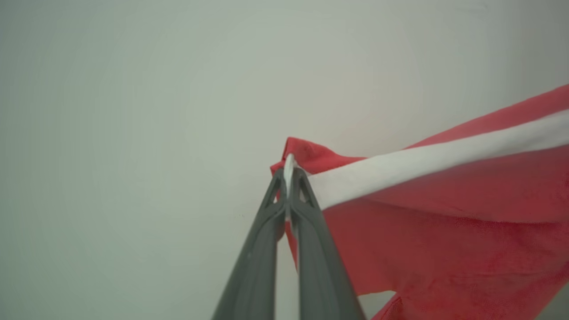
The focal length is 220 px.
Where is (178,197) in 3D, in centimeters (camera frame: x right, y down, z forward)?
(-12.7, 5.2, 26.3)

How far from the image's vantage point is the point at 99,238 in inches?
9.70

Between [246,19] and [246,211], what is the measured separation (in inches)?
11.11

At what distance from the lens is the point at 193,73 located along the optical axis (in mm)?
246

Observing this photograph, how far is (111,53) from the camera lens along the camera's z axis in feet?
0.738

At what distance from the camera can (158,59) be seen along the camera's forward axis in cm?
23.4

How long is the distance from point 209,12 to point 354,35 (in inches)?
9.42

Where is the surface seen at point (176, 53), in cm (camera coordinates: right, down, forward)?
(-11.9, -11.2, 24.0)

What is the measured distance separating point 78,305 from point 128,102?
25.7cm

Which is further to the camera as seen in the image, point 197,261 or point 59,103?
point 197,261

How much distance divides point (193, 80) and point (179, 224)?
17.6 cm

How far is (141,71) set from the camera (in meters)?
0.231

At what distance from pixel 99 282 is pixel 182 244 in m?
0.106

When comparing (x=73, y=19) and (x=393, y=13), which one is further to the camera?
(x=393, y=13)

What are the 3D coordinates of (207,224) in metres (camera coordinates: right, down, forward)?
(-0.096, 0.090, 0.278)

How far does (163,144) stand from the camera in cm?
24.9

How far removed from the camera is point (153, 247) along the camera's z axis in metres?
0.264

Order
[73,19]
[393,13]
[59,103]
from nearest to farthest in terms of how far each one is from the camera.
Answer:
1. [59,103]
2. [73,19]
3. [393,13]

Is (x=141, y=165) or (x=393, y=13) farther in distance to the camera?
(x=393, y=13)

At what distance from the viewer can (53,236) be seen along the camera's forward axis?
0.762 ft

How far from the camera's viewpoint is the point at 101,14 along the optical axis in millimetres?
244

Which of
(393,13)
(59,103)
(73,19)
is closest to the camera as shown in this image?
(59,103)

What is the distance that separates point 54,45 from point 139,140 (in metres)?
0.172
